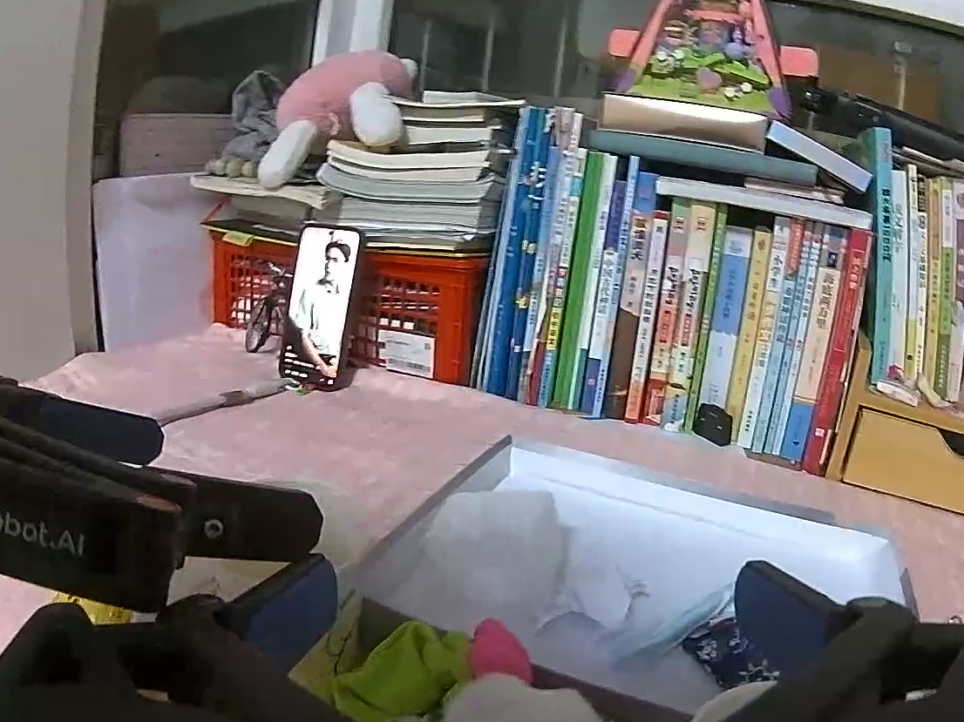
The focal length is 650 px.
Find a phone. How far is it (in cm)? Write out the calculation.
Position in the image: (314, 355)
Opposite edges: (311, 384), (330, 227)
Span in the image = √((330 - 311)² + (384 - 227)²) = 158 px
Real span ≈ 15.8 cm
Distance from the camera = focal length × real span / span in the image = 650 × 15.8 / 158 = 65.0 cm
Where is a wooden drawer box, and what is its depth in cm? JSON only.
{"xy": [963, 473], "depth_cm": 49.0}
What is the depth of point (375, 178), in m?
0.607
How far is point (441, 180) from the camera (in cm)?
58.6
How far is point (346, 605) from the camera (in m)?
0.247
